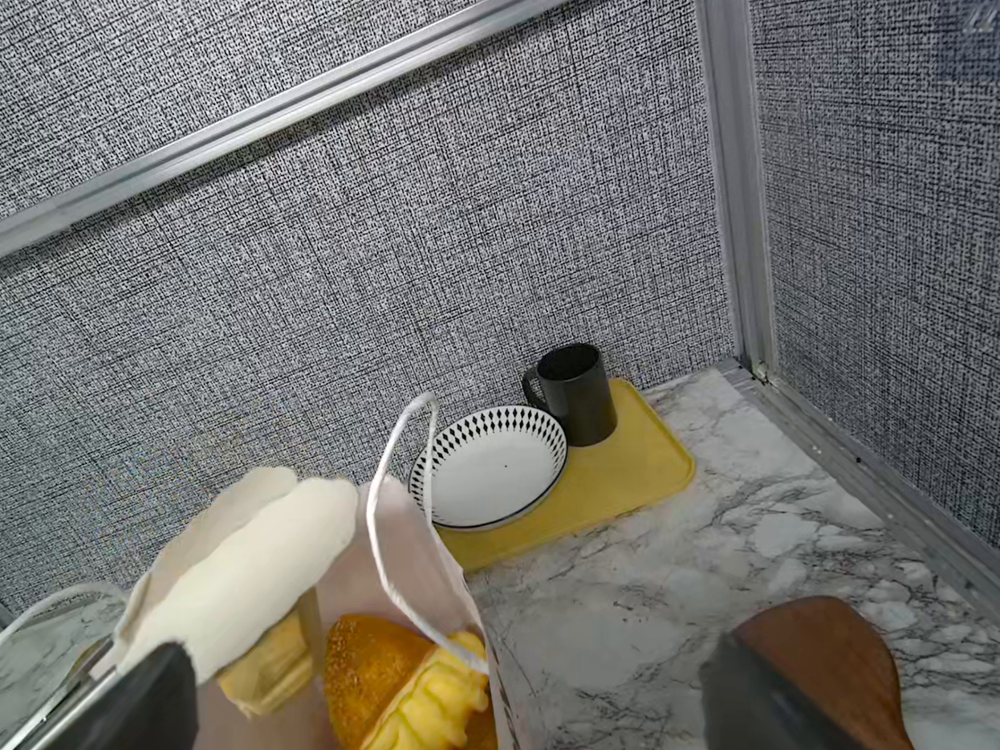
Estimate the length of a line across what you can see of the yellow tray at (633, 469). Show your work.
Real size: about 26.6 cm
Edges: (500, 561), (662, 422)
Apparent size = sqrt((662 - 500)^2 + (561 - 422)^2) = 213 px
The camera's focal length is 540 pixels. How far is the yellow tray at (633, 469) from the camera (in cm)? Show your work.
Distance = focal length * real size / apparent size = 540 * 26.6 / 213 = 67.4 cm
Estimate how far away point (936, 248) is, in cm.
43.0
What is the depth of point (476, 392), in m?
0.778
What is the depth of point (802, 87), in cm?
51.1
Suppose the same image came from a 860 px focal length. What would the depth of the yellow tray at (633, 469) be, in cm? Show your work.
Distance = focal length * real size / apparent size = 860 * 26.6 / 213 = 107.4 cm
